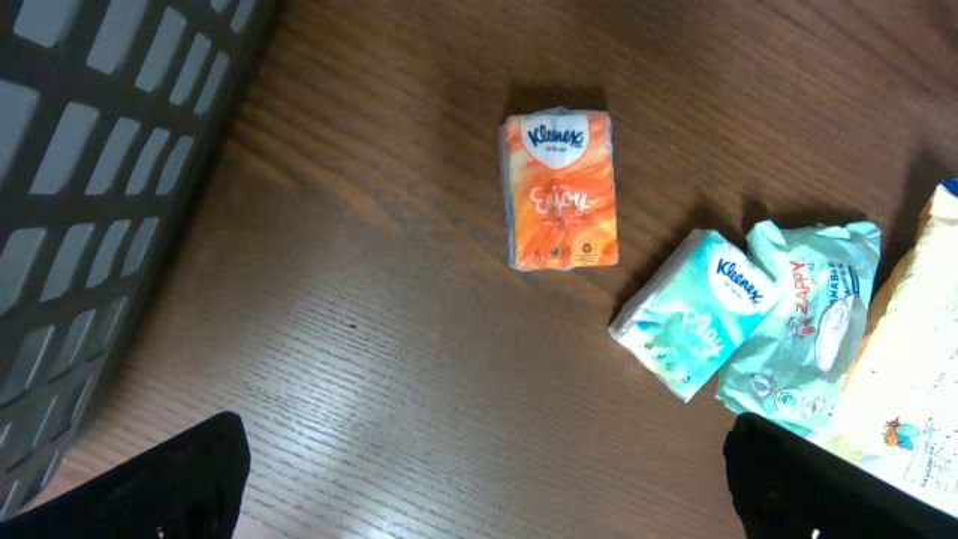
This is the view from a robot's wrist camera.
> Is the teal packet at [786, 369] left or right of the robot hand?
right
> My hand camera: how far up or down to the orange Kleenex pack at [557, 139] from my aim in inches?
1.0 inches up
> How far does the arm still need to advance before the fingertips are even with the orange Kleenex pack in inches?
6.4 inches
> Should the end effector go left or right so it's aligned with the mint wipes pouch at [707, 298]?
right
> Gripper needs to go left or right to reach the orange Kleenex pack?
right
